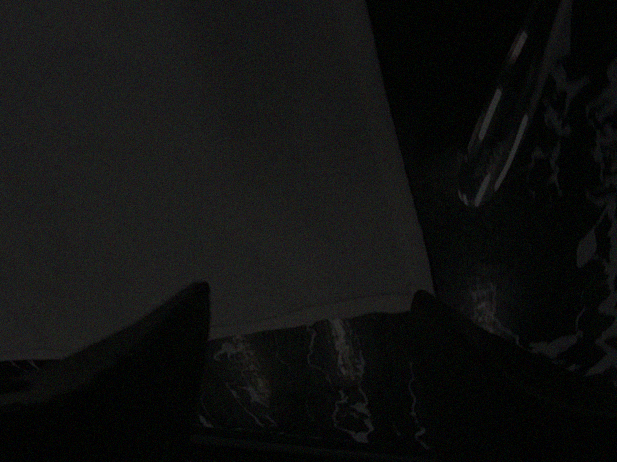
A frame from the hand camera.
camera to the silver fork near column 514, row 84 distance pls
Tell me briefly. Approximately 6.1 in.
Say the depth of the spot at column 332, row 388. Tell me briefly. It's about 10.6 in away.
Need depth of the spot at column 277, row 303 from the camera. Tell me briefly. Estimated at 9.5 in.
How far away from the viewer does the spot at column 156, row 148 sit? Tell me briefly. I'd estimate 8.1 in.
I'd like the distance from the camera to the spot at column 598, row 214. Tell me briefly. 6.8 in.
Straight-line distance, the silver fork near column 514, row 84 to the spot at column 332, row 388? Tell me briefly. 7.2 in
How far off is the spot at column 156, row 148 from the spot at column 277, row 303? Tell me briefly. The distance is about 3.6 in.
